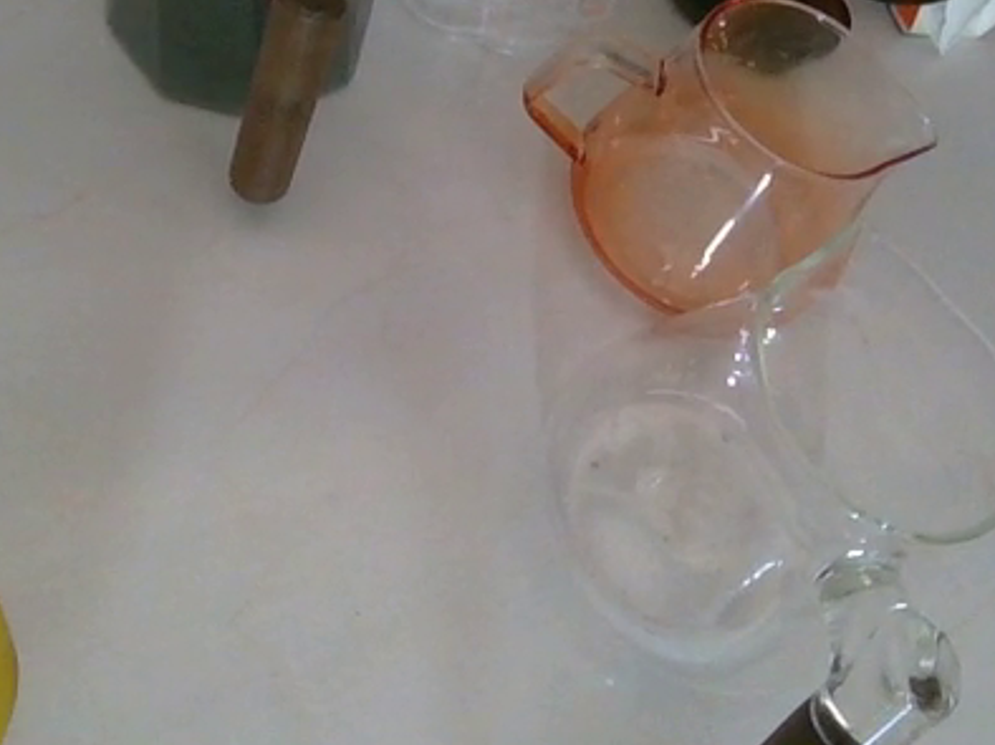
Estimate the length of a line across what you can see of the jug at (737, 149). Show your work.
Actual span: about 12.0 cm
Edge pixels: (573, 194), (914, 102)
Apparent span = sqrt((914 - 573)^2 + (194 - 102)^2) = 353 px
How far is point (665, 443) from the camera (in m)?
0.335
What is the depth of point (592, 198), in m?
0.355
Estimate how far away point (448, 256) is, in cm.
34.6
